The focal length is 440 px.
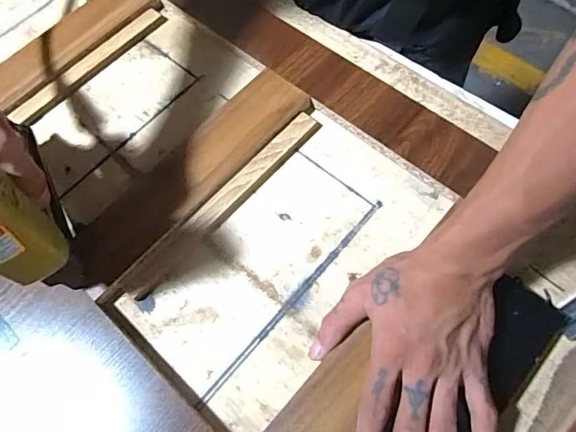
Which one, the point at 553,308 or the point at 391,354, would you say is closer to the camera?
the point at 391,354

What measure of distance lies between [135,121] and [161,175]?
0.083 m

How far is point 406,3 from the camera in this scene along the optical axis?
1.343 feet

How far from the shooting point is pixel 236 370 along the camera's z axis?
1.128 ft

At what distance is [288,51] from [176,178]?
18.1cm

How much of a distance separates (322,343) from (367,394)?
0.050 meters

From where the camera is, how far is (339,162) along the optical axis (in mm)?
412

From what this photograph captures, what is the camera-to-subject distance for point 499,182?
0.272 meters

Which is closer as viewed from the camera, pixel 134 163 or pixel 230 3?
pixel 134 163

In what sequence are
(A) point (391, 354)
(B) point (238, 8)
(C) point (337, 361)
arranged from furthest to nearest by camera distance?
1. (B) point (238, 8)
2. (C) point (337, 361)
3. (A) point (391, 354)

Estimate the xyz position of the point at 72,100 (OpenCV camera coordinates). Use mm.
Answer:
(-232, -124, 470)

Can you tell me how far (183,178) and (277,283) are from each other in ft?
0.431

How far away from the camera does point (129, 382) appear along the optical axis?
1.093 ft

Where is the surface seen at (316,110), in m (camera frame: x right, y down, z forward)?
(0.029, -0.106, 0.437)

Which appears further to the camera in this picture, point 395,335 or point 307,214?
point 307,214

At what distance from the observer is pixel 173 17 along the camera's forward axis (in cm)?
50.2

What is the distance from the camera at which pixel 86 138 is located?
1.474ft

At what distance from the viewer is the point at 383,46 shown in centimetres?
47.5

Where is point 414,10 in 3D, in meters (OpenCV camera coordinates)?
(0.118, -0.193, 0.409)

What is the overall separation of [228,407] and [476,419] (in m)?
0.177

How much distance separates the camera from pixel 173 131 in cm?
43.6

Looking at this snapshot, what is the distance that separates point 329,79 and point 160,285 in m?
0.255

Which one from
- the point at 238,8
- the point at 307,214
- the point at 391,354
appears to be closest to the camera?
the point at 391,354
